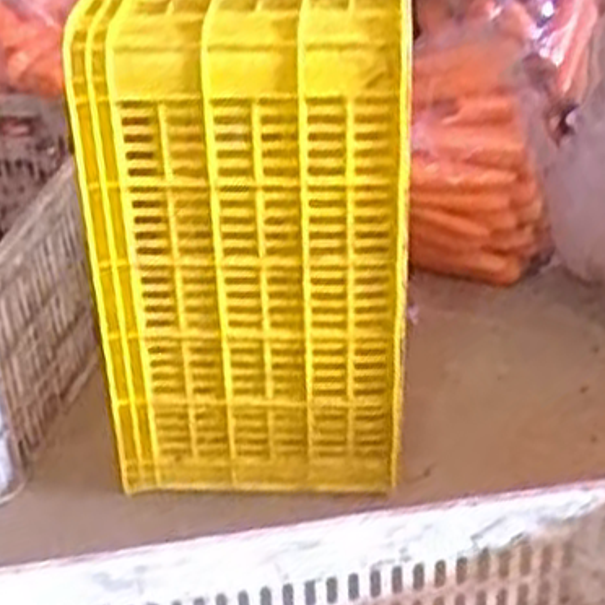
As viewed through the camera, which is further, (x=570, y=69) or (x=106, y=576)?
(x=570, y=69)

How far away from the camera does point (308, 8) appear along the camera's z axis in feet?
3.503

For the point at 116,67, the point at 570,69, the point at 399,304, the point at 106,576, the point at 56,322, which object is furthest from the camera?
the point at 570,69

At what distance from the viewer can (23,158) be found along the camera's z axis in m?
1.649

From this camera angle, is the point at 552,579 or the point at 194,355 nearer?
the point at 552,579

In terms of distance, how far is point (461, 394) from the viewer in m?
1.564

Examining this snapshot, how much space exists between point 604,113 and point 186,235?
0.711m

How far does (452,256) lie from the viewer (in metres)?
1.576

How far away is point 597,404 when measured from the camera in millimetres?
1443

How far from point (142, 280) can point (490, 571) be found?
0.453m

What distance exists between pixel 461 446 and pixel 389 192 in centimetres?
44.8

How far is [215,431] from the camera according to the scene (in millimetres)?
1264

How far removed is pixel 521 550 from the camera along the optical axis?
89.5 centimetres

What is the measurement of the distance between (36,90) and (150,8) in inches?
23.20

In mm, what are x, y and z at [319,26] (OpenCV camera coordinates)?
(14, -231, 1041)

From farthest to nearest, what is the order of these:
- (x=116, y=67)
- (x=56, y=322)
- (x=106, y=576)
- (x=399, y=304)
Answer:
(x=56, y=322)
(x=399, y=304)
(x=116, y=67)
(x=106, y=576)

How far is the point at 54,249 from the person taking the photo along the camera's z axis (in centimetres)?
140.4

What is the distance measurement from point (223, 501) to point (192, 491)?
3.5 centimetres

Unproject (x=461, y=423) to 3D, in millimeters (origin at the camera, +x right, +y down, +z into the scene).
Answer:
(194, 149, 1493)

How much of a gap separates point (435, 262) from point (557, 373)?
21.2 cm

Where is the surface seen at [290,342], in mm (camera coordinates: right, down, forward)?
(-12, 40, 1203)

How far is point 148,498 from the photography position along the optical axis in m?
1.301

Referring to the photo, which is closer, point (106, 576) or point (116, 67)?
point (106, 576)
